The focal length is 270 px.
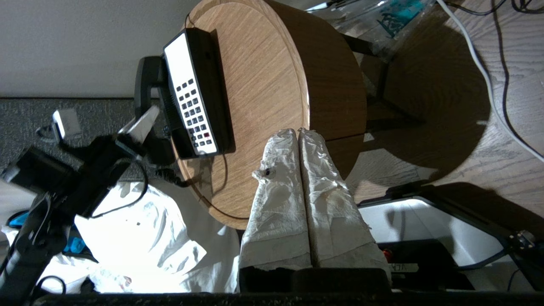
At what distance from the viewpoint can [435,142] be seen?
0.78 metres

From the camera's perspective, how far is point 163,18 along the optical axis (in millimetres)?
529

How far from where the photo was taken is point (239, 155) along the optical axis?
18.46 inches

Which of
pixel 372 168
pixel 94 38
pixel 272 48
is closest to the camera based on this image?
pixel 272 48

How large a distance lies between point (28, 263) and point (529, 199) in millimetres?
999

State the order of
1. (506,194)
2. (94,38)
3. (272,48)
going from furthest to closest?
(506,194) → (94,38) → (272,48)

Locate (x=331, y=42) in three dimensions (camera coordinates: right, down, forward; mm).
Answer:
(81, -157, 385)

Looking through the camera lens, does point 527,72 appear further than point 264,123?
Yes

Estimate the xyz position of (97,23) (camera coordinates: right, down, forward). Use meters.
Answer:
(-0.317, -0.235, 0.486)

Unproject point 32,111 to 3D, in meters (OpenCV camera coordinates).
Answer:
(-0.578, -0.102, 0.645)

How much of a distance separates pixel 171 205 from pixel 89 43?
0.49 m

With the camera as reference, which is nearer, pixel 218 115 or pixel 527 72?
pixel 218 115

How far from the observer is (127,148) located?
0.41 meters

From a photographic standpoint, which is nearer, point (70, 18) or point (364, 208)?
point (70, 18)

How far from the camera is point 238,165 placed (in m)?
0.47

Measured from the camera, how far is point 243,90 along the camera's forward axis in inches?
16.74

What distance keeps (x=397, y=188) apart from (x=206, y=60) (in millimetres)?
690

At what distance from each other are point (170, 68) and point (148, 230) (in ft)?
1.83

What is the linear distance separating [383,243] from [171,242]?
60.4 centimetres

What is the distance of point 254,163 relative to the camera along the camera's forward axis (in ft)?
1.46

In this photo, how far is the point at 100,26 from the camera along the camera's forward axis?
19.48 inches

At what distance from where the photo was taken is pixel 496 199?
701 mm

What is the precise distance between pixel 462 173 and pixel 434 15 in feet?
1.46
